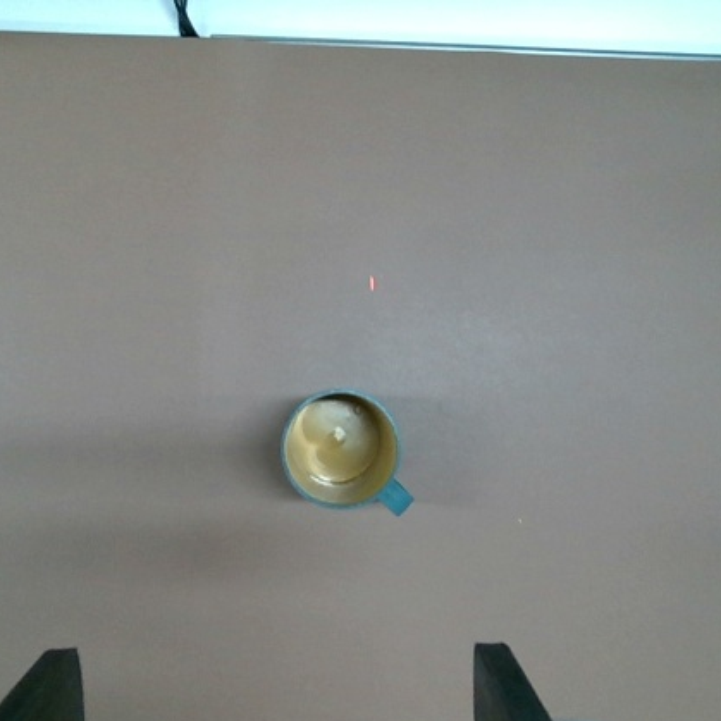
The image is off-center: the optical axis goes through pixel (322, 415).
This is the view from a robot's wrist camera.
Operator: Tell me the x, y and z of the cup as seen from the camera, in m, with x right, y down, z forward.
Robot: (0.014, 0.022, 0.547)
